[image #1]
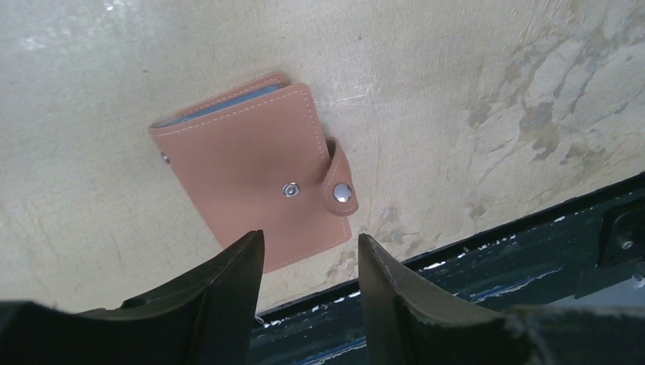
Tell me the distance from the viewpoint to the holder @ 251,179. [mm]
171 millimeters.
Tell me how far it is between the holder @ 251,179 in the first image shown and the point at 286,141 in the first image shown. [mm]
28 millimeters.
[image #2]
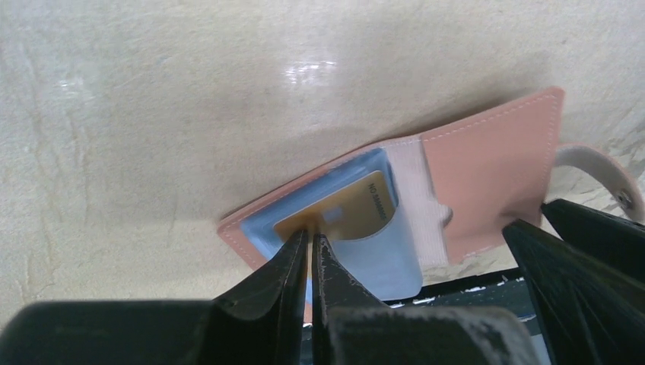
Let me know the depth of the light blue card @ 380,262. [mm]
177 millimeters.
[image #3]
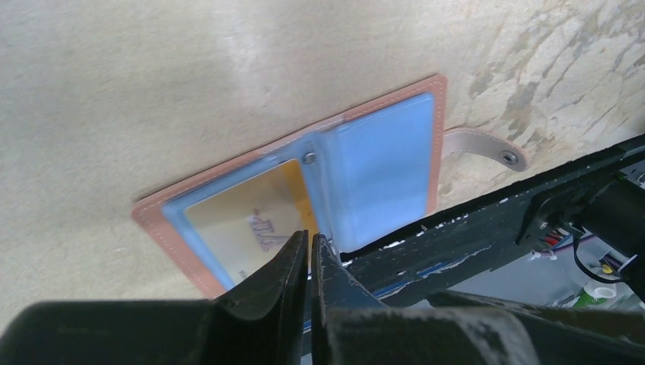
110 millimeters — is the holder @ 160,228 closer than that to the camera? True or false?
False.
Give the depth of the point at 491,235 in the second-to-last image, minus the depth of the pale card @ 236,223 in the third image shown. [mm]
31 millimeters.
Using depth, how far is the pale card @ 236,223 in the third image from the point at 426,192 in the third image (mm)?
124 millimeters.
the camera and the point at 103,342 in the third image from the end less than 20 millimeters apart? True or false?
False.
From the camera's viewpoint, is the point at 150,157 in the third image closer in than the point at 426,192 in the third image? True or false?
True.
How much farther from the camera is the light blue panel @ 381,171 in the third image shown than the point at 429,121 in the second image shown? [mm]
34 millimeters.
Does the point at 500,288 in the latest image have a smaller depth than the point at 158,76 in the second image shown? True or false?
False.
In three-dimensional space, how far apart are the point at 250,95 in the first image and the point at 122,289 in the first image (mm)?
156 millimeters.
